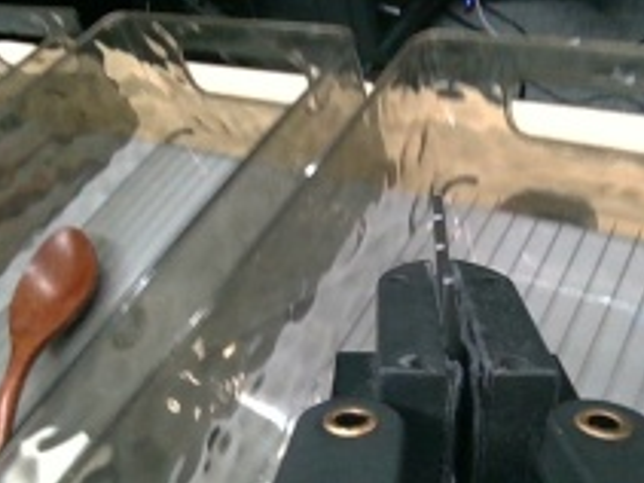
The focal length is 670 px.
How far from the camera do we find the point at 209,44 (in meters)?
0.331

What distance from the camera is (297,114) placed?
0.251 meters

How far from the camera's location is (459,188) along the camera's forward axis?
0.301 m

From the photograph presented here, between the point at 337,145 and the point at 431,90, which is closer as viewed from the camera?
the point at 337,145

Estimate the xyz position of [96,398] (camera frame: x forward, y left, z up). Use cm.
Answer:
(20.2, 6.7, -4.7)

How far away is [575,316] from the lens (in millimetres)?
240

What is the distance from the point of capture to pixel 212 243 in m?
0.229

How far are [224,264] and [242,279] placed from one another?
3.3cm

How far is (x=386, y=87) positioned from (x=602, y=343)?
12.3 cm

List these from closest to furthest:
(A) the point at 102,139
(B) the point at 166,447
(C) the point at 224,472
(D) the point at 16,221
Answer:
(B) the point at 166,447
(C) the point at 224,472
(D) the point at 16,221
(A) the point at 102,139

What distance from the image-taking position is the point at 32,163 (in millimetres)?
337

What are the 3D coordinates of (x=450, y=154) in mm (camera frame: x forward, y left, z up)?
(292, -57, 38)

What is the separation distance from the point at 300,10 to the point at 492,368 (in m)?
1.472

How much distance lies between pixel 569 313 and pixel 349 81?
0.420ft

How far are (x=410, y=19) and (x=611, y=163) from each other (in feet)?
4.360

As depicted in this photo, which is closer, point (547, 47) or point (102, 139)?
point (547, 47)

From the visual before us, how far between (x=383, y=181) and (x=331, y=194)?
1.41 inches

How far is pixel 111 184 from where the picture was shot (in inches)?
14.84

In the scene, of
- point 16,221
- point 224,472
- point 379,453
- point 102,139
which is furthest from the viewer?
point 102,139

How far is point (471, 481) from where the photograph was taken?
7.7cm

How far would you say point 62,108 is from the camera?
34.4 centimetres

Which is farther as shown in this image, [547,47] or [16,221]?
[16,221]

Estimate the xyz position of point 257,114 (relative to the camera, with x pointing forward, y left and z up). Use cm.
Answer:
(34.8, 3.2, 6.5)
